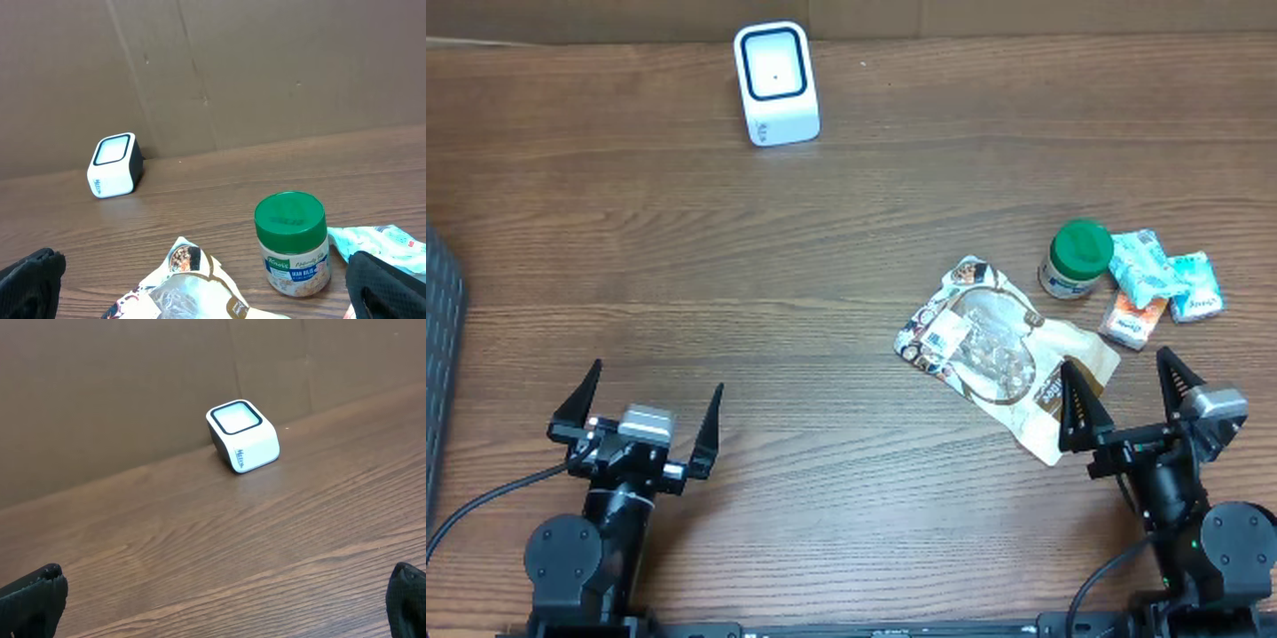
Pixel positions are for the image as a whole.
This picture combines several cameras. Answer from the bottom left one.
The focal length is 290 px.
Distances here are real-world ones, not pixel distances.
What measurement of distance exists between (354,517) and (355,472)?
0.101 metres

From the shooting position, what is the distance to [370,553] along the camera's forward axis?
0.294 m

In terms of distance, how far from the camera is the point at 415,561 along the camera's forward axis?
0.274m

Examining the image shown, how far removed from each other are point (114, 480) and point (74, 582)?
271 millimetres

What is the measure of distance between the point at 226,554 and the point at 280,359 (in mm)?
426

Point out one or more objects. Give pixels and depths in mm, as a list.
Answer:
- brown cardboard wall [100,381]: 557 mm

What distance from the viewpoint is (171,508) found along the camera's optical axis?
0.454 metres

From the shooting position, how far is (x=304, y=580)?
0.285 metres

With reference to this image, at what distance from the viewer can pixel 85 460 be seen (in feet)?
2.075

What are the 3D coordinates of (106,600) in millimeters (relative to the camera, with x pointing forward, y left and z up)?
(322, 121, -139)

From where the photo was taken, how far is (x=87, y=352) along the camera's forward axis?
0.528 metres

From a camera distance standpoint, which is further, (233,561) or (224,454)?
(224,454)

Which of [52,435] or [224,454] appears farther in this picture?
[52,435]

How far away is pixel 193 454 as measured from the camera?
1.991 feet

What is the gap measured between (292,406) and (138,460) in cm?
36.2

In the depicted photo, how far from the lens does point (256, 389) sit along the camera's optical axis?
60.5cm

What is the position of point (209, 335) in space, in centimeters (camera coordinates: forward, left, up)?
(54.3, 0.6, 27.1)

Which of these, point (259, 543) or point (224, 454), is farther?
point (224, 454)
